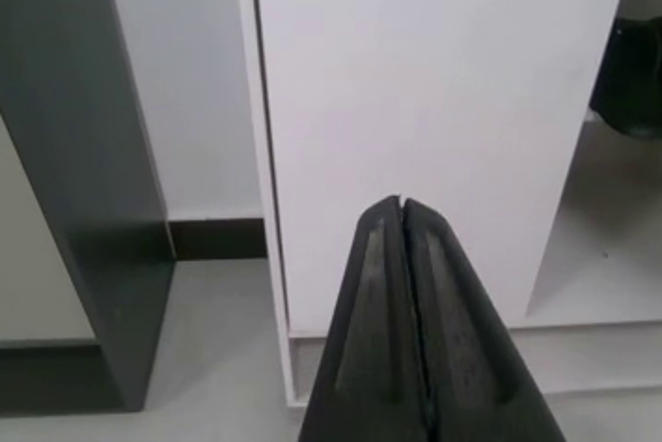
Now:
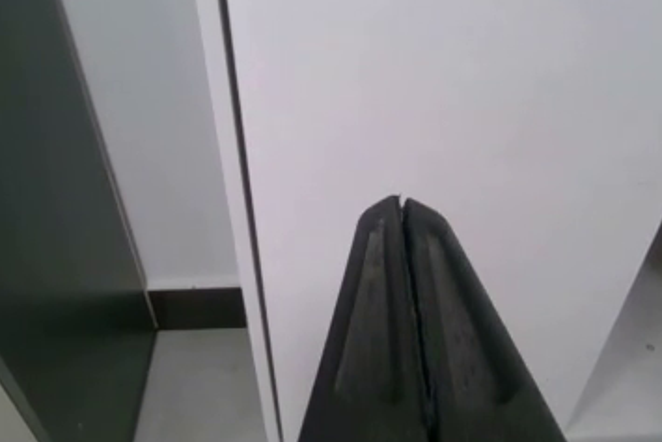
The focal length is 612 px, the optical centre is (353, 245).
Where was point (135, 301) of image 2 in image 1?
[157, 230]
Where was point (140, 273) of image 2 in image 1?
[162, 204]
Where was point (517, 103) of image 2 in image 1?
[464, 4]
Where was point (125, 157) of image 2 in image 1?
[152, 98]
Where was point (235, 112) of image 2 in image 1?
[254, 10]
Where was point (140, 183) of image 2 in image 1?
[165, 122]
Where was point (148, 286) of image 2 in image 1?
[168, 216]
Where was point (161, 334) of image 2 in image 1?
[179, 264]
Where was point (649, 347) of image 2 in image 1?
[603, 256]
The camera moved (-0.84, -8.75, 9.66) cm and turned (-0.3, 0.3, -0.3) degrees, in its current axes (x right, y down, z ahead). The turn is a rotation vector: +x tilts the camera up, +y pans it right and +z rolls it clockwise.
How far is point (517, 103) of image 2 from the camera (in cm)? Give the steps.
In image 1: (464, 4)
Lens distortion: small
With the camera's turn undone = (464, 4) rotated by (0.3, -0.3, 0.3) degrees = (462, 1)
Parallax in y = 1 - 103 = -102 px
Pixels from centre = 1 - 245 = -244 px
Depth = (focal length * move down - pixels from centre * move ahead) / parallax = (612 * (-8.75) - (-244) * 9.66) / (-102) = (-5355 - (-2357.04)) / (-102) = -2997.96 / (-102) = 29.4 cm
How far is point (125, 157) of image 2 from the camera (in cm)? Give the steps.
In image 1: (152, 98)
Lens distortion: small
With the camera's turn undone = (152, 98) rotated by (0.3, -0.3, 0.3) degrees = (149, 93)
Parallax in y = 93 - 157 = -64 px
Pixels from centre = 93 - 245 = -152 px
Depth = (focal length * move down - pixels from centre * move ahead) / parallax = (612 * (-8.75) - (-152) * 9.66) / (-64) = (-5355 - (-1468.32)) / (-64) = -3886.68 / (-64) = 60.7 cm
